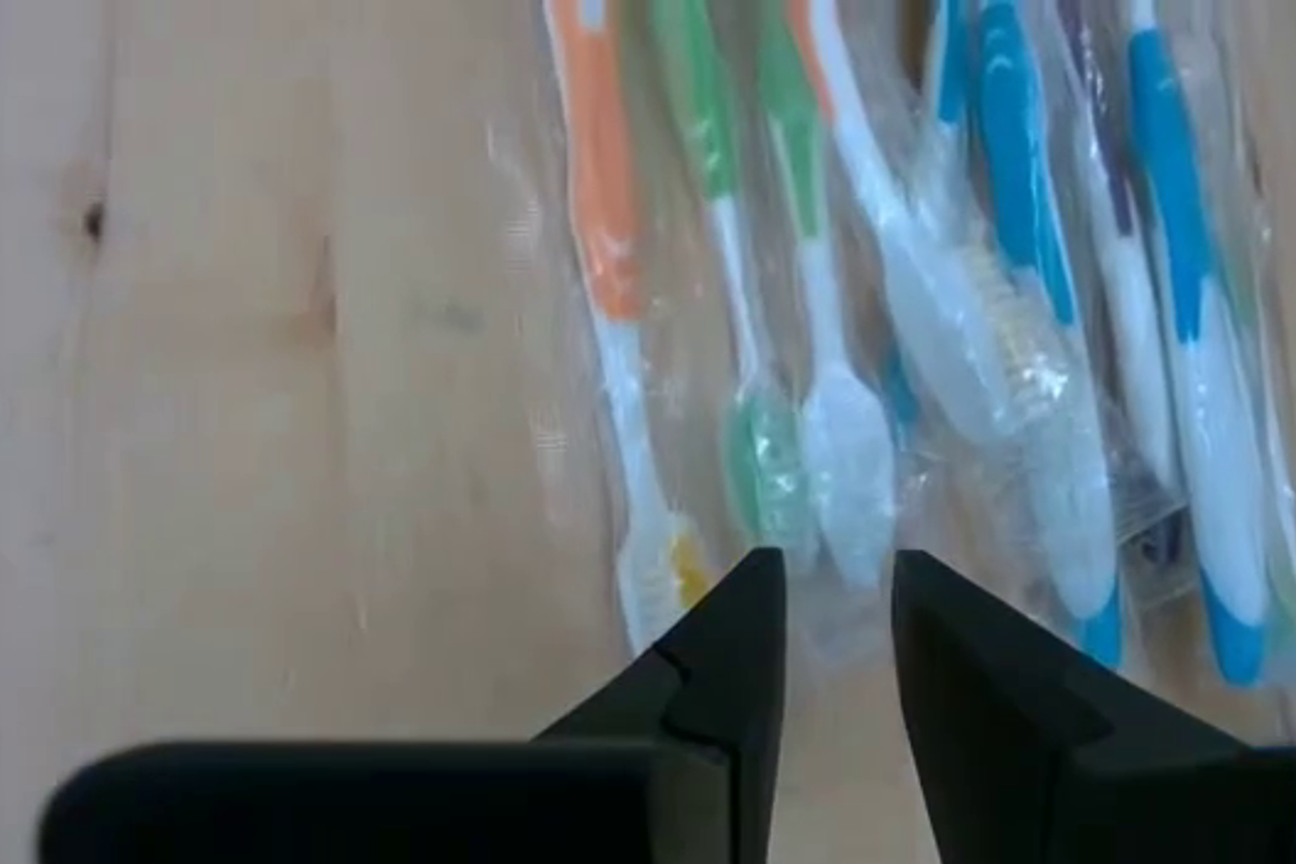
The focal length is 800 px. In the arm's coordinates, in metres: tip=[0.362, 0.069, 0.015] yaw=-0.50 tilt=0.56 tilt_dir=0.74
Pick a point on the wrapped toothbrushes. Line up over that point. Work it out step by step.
Wrapped toothbrushes: pixel (840, 590)
Where the gripper would land: (796, 579)
Error right in the picture ≈ 0.008 m
Error up in the picture ≈ -0.002 m
Picture right, in the arm's axes = (cos(yaw), sin(yaw)) = (cos(-0.50), sin(-0.50)) = (0.878, -0.479)
Picture up, in the arm's axes = (-sin(yaw), cos(yaw)) = (0.479, 0.878)
Move = error right × picture right + error up × picture up = 0.008 × (0.878, -0.479) + (-0.002) × (0.479, 0.878) = (0.006, -0.006) m
Goal = tip + move = (0.362, 0.069) + (0.006, -0.006) = (0.368, 0.063) m
Length of the move = √(0.006² + (-0.006)²) = 0.008 m
Lined up before the move (within 0.02 m)? 0.008 < 0.02, so yes
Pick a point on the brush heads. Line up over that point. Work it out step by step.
Brush heads: pixel (825, 467)
Where the gripper would land: (796, 579)
Error right in the picture ≈ 0.005 m
Error up in the picture ≈ 0.019 m
Picture right, in the arm's axes = (cos(yaw), sin(yaw)) = (cos(-0.50), sin(-0.50)) = (0.878, -0.479)
Picture up, in the arm's axes = (-sin(yaw), cos(yaw)) = (0.479, 0.878)
Move = error right × picture right + error up × picture up = 0.005 × (0.878, -0.479) + 0.019 × (0.479, 0.878) = (0.013, 0.014) m
Goal = tip + move = (0.362, 0.069) + (0.013, 0.014) = (0.375, 0.083) m
Length of the move = √(0.013² + 0.014²) = 0.019 m
Lined up before the move (within 0.02 m)? 0.019 < 0.02, so yes
